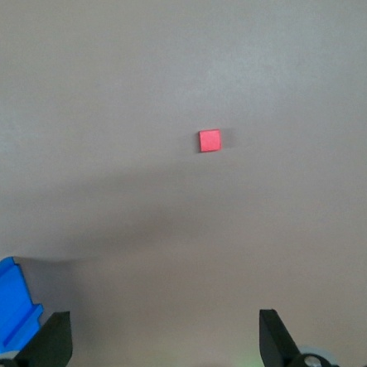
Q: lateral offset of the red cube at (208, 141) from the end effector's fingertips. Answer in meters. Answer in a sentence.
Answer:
I'd say 0.054 m to the right.
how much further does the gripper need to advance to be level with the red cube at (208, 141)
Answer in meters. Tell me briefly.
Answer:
Something like 0.413 m.
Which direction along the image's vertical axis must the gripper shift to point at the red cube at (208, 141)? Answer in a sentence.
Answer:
I'd say up.
